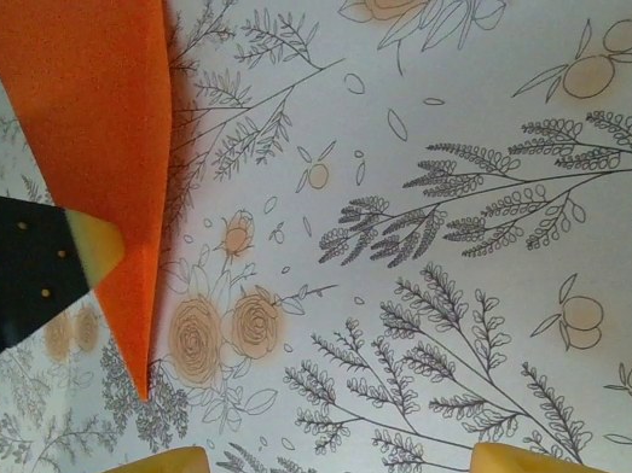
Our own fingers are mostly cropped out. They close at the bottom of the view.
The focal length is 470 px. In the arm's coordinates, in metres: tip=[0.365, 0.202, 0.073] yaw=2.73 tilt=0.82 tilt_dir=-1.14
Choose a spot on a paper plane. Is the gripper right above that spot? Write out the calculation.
Paper plane: at (103, 120)
Going straight down, the gripper lands at: (462, 419)
Gap right in the image ≈ -0.167 m
Gap up in the image ≈ 0.130 m
Image right, in the arm's axes = (cos(yaw), sin(yaw)) = (cos(2.73), sin(2.73)) = (-0.916, 0.400)
Image up, in the arm's axes = (-sin(yaw), cos(yaw)) = (-0.400, -0.916)
Move = gap right × image right + gap up × image up = -0.167 × (-0.916, 0.400) + 0.130 × (-0.400, -0.916) = (0.101, -0.186) m
New position = tip + move = (0.365, 0.202) + (0.101, -0.186) = (0.466, 0.016) m
Distance to move = √(0.101² + (-0.186)²) = 0.212 m
Lined up (within 0.02 m)? 0.212 ≥ 0.02, so no
